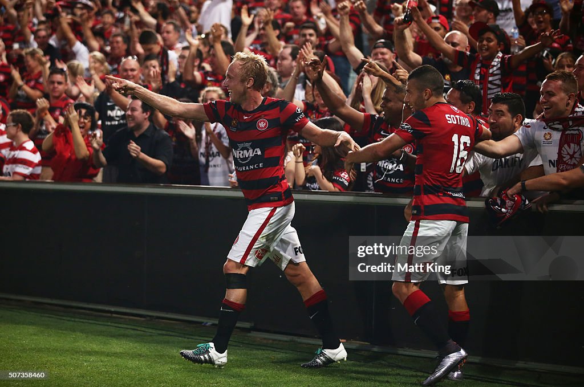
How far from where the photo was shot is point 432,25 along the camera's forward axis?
60.3 ft

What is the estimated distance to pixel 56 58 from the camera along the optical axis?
27828mm

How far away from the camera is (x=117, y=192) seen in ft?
52.3

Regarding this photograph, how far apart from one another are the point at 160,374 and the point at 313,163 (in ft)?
14.0

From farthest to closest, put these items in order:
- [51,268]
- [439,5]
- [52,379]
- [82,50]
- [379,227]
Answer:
[82,50], [439,5], [51,268], [379,227], [52,379]

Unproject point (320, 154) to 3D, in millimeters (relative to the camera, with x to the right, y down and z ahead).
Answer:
(290, -399, 15234)

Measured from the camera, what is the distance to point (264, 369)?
11859 mm

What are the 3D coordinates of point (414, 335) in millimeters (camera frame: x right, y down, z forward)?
(1074, 1246, 12937)

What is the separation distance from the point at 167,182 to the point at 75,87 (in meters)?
6.71

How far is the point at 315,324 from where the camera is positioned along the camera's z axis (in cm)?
1218

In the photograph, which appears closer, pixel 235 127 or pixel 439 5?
pixel 235 127

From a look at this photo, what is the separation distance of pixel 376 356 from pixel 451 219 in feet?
7.89

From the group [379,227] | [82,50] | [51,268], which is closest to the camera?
[379,227]

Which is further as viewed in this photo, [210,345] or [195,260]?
[195,260]

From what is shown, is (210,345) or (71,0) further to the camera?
(71,0)

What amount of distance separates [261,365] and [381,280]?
5.56 feet

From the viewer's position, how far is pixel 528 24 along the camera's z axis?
1781 centimetres

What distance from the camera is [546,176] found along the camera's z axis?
11484mm

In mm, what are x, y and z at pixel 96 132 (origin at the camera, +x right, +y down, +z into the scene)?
(-2296, -715, 17359)

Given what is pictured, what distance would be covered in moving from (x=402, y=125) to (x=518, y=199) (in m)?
1.36

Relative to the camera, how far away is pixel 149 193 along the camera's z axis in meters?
15.6

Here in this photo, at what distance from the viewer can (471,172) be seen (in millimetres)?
12812

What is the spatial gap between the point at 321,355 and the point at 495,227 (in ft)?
5.88
